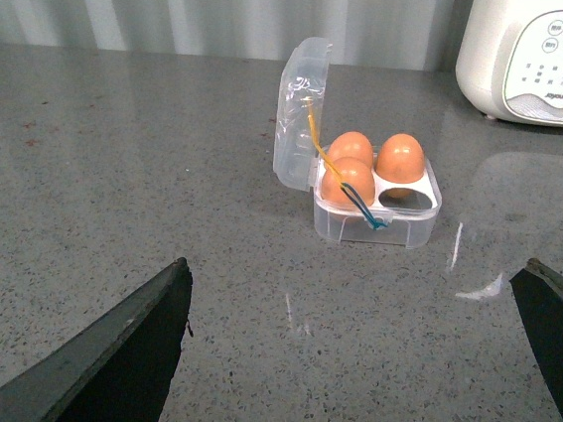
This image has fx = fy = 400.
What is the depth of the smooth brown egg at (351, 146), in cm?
33.2
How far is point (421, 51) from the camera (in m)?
0.732
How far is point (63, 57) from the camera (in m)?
0.712
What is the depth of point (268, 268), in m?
0.286
